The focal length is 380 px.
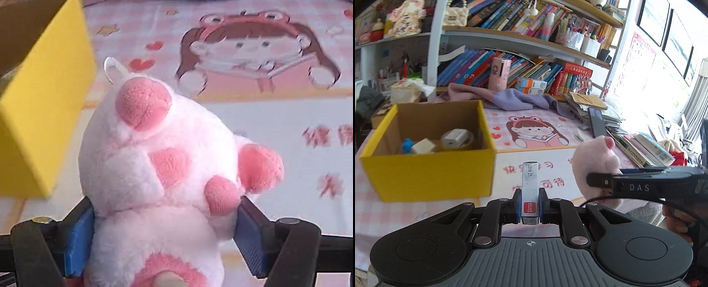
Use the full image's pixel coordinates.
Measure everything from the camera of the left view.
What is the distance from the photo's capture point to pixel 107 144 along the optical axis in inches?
4.89

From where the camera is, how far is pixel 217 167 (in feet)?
0.418

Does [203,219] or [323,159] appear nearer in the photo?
[203,219]

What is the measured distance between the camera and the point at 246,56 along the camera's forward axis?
478 millimetres

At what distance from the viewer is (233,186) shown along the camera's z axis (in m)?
0.126

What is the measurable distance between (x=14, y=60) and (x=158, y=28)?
221 mm

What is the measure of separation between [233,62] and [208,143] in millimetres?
363

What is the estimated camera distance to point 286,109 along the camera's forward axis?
40.1 centimetres

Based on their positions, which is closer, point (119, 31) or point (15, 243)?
point (15, 243)

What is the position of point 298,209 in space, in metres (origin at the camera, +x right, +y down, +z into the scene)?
(0.105, 0.058, 0.310)

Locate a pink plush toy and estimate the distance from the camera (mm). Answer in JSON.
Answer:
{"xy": [162, 183], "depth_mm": 118}

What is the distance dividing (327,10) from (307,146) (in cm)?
31.9

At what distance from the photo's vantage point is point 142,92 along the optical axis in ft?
0.398

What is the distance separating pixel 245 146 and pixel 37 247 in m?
0.089

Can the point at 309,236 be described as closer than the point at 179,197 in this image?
Yes

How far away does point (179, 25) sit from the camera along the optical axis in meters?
0.555

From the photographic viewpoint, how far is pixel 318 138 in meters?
0.364

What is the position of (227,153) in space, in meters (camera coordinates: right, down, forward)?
(0.018, 0.003, 0.133)
